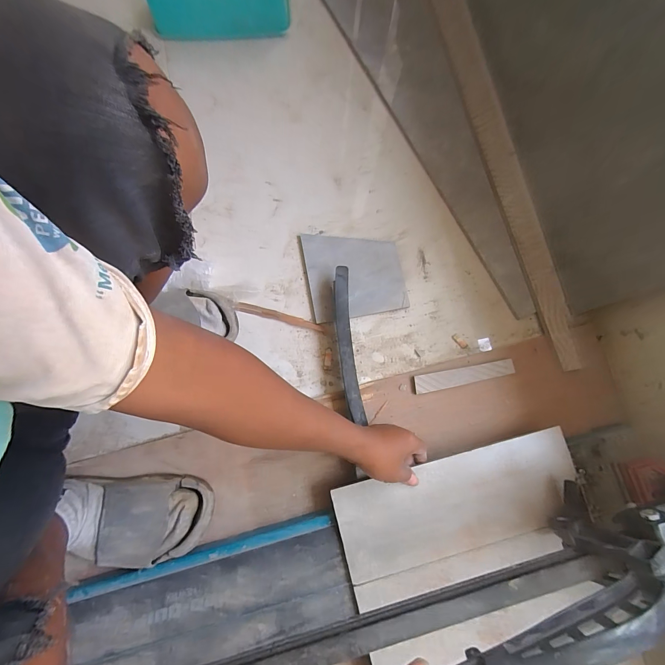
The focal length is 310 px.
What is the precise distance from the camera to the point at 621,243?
44.9 cm

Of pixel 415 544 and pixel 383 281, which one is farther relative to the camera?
pixel 383 281

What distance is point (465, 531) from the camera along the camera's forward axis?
16.89 inches

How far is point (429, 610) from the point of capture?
1.083 ft

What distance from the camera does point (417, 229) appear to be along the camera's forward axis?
54.7 centimetres

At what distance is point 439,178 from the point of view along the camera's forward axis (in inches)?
21.91

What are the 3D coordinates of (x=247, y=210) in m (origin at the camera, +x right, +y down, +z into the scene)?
(-0.150, -0.217, 0.557)

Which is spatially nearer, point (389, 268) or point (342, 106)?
point (389, 268)

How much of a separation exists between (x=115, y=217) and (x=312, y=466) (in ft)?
1.350

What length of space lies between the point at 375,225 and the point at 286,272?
0.175 metres

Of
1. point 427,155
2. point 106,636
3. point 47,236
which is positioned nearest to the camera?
point 47,236

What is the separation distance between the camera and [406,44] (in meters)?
0.580

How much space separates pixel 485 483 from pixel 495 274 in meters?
0.331

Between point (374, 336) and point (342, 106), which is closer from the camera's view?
point (374, 336)

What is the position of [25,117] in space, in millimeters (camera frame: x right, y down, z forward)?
(-132, -93, 135)

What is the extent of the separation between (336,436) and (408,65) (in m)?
0.692

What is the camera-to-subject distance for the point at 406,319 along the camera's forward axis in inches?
20.72

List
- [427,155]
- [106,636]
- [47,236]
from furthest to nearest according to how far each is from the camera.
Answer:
[427,155] > [106,636] > [47,236]

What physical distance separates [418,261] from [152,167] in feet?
1.475

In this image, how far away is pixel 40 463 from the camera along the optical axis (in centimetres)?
31.1

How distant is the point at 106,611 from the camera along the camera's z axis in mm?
410

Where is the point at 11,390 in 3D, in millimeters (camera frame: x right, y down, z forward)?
(-172, 31, 168)

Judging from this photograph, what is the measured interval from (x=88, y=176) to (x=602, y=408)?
0.679 m
